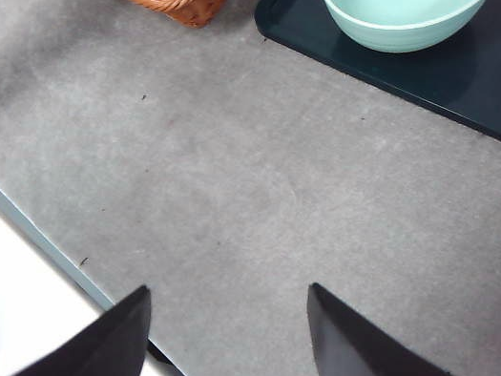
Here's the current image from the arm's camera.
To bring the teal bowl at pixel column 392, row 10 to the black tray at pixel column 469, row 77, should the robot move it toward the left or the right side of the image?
right

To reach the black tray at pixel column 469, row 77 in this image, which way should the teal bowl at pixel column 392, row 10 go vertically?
down

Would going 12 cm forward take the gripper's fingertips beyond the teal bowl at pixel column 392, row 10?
Nope

